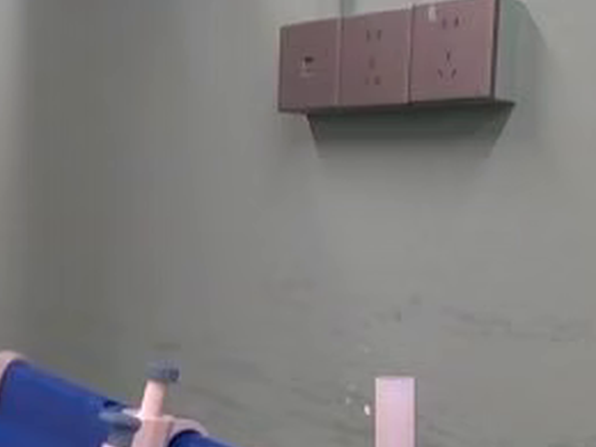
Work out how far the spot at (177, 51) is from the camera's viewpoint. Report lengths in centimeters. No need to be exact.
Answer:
around 111 cm
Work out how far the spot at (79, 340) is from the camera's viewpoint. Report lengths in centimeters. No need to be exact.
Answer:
around 126 cm
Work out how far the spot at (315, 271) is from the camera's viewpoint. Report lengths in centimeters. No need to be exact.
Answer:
around 93 cm
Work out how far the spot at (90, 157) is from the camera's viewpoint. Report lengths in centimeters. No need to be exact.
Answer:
around 126 cm
